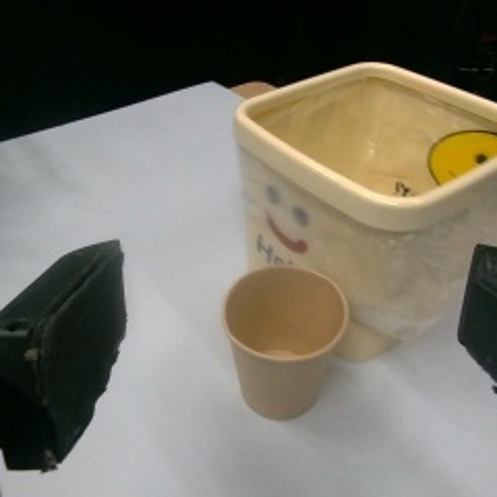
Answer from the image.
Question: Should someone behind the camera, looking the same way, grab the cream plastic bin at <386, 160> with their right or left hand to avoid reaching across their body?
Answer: right

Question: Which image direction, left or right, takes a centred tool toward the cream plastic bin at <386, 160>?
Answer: right

